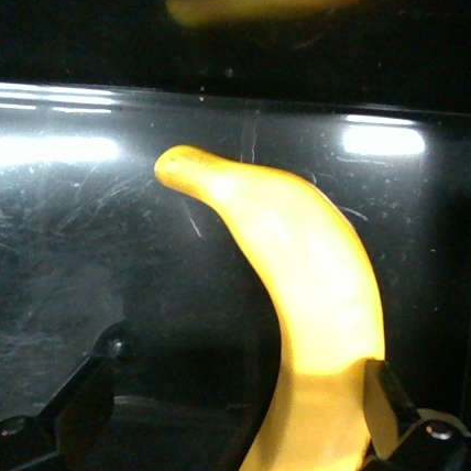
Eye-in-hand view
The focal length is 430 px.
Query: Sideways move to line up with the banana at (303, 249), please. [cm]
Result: right by 2.3
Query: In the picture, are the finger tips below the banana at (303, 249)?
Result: yes
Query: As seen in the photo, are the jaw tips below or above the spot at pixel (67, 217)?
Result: below
